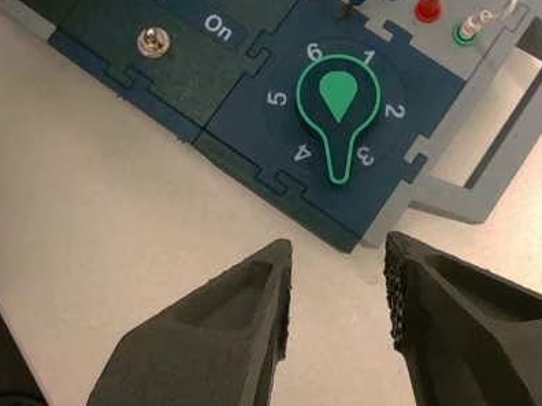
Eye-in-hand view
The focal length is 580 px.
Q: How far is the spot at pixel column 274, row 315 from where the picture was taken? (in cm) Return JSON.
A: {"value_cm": 10.0}
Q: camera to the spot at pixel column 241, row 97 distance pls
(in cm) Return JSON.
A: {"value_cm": 30.5}
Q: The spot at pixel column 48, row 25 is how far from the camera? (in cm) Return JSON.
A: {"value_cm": 31.6}
